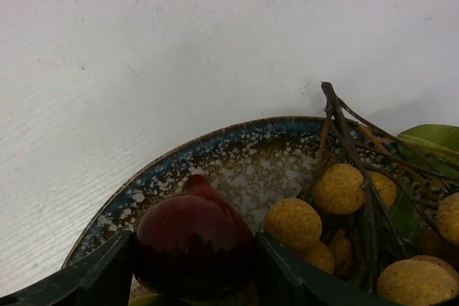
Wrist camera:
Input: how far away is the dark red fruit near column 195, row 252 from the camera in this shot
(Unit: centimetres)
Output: The dark red fruit near column 195, row 252 sits about 12.4 centimetres away.
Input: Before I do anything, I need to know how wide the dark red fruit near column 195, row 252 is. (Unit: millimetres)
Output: Approximately 47 millimetres.
